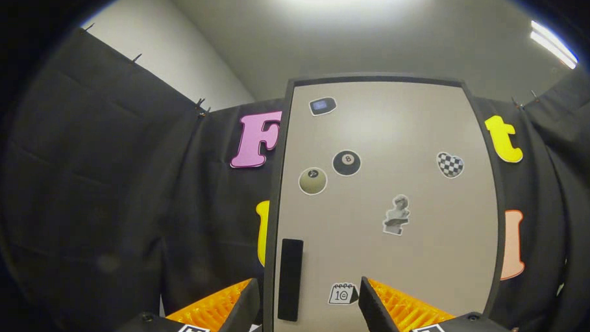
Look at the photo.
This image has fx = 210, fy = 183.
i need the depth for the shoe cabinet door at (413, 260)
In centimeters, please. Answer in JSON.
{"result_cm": 23}

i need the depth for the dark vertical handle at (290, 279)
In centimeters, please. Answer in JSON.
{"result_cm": 25}

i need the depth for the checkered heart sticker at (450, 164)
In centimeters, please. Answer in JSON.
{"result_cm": 26}

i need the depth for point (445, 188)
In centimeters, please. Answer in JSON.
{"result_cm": 25}

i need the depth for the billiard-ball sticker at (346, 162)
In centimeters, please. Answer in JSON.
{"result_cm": 32}

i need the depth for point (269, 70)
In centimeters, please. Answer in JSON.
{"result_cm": 235}

